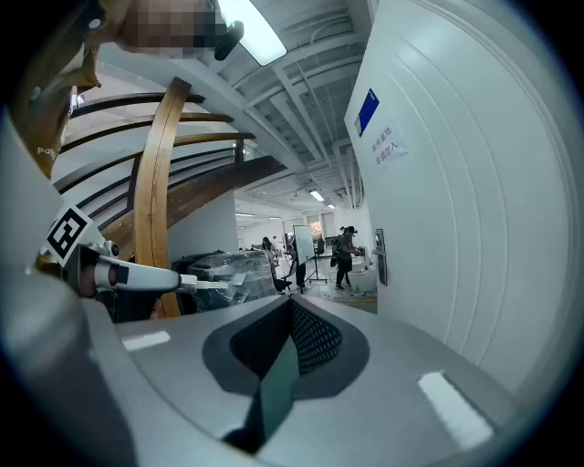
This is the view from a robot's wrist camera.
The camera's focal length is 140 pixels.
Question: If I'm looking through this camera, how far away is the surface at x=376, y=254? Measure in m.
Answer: It's 0.772m away.

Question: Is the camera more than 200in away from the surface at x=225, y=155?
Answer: No.

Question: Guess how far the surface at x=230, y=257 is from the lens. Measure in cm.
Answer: The depth is 104.8cm.

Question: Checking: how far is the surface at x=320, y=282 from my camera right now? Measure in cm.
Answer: That's 374.8cm.

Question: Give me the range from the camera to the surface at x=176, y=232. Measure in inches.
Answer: The depth is 63.3in.

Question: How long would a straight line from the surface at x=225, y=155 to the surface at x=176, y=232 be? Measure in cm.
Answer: That's roughly 195.0cm.

